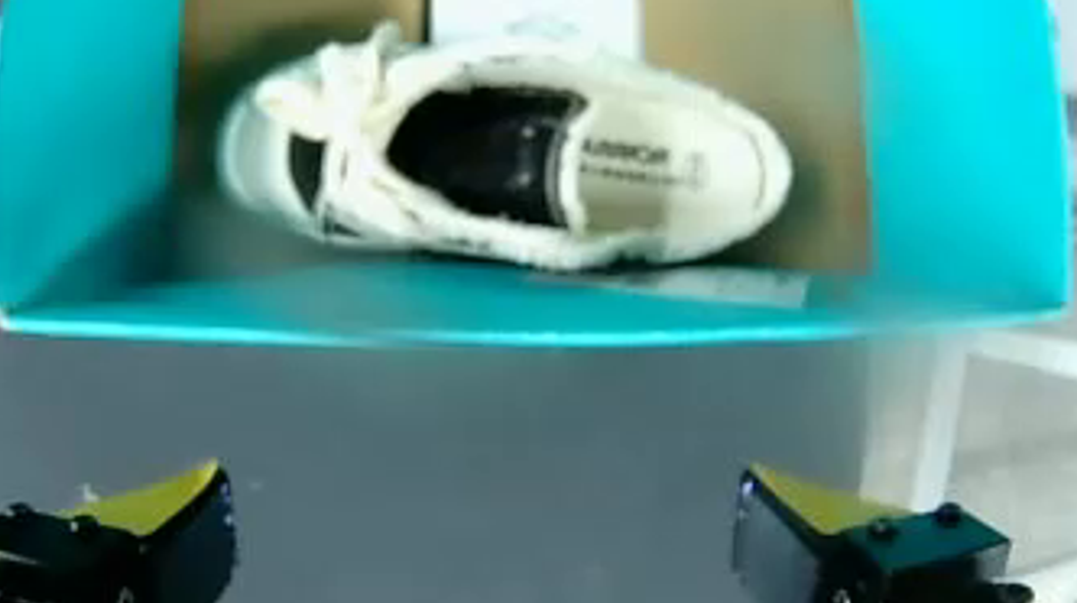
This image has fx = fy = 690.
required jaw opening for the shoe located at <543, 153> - 8 centimetres.
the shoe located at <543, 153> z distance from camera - 26 centimetres.
